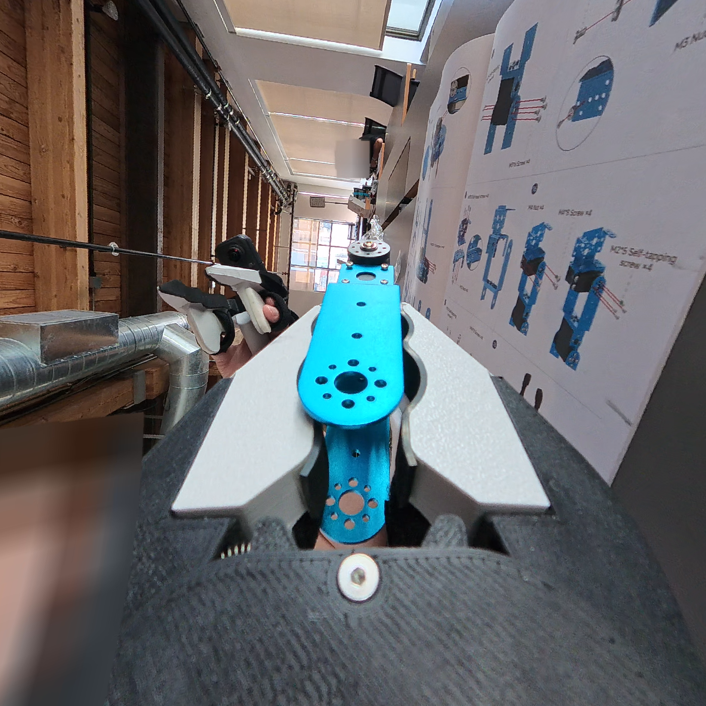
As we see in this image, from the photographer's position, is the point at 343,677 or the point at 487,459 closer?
the point at 343,677

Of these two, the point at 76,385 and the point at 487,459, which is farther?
the point at 76,385

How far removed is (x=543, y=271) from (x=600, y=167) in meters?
0.046

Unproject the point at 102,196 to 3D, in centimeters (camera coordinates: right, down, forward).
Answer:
(-236.4, -150.5, 330.7)

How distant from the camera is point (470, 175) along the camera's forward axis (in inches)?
9.96

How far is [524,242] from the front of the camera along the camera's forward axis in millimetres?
174

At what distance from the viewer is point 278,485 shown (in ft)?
0.227

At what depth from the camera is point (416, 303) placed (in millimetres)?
348

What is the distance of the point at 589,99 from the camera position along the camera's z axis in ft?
0.428

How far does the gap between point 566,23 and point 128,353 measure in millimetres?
3244

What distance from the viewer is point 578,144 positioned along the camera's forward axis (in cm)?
13.5

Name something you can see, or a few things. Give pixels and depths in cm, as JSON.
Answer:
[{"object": "grey round hub", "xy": [369, 252], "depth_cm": 15.0}, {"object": "blue metal bracket", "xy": [349, 352], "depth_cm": 9.9}]

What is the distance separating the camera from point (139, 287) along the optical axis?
3.782 meters

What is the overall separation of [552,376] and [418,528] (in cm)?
8.5

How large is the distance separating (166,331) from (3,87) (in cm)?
194.6

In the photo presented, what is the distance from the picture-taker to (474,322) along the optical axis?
0.229 metres

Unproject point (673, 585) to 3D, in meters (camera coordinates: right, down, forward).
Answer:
(0.085, 0.061, 0.091)

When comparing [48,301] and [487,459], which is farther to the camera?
[48,301]
